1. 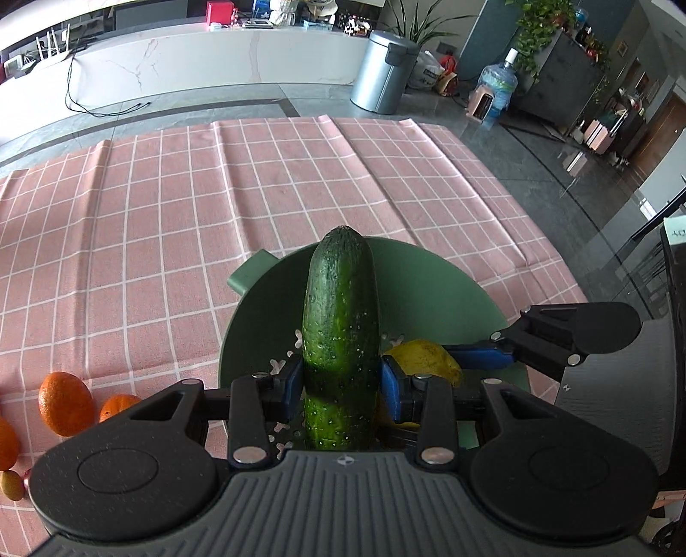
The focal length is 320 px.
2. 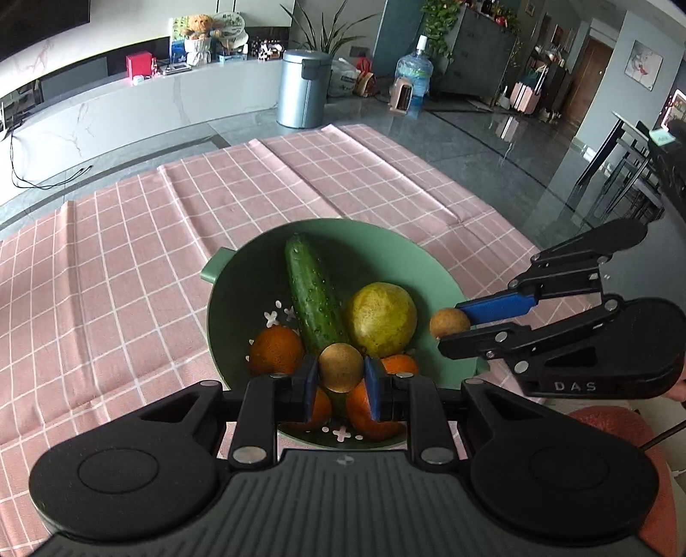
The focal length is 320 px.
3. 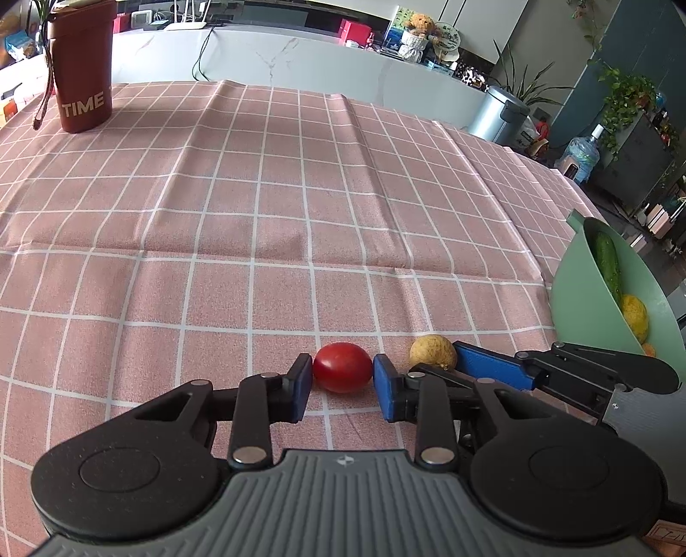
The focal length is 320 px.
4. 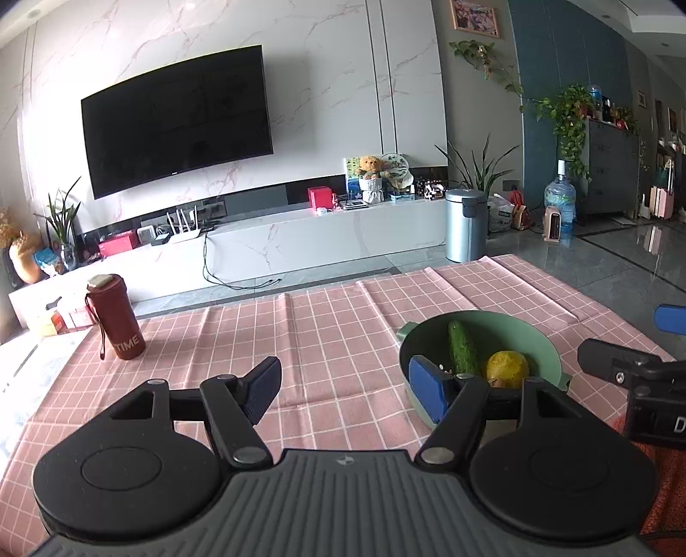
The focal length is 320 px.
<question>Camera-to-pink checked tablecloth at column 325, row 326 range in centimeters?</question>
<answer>Approximately 57.5 cm</answer>
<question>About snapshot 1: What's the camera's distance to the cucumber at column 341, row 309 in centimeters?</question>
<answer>Approximately 12.8 cm</answer>
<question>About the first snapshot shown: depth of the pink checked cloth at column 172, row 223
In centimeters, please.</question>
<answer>Approximately 28.2 cm</answer>
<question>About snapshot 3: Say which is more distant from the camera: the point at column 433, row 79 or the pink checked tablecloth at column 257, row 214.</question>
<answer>The point at column 433, row 79</answer>
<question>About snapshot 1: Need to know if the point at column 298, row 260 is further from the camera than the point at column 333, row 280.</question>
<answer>Yes</answer>
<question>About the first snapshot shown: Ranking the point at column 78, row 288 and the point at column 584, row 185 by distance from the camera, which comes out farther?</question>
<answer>The point at column 584, row 185</answer>
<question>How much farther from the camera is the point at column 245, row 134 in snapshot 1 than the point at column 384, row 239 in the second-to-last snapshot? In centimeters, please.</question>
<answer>14.3 cm</answer>
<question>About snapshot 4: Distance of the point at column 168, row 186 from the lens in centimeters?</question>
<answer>Approximately 172.4 cm</answer>
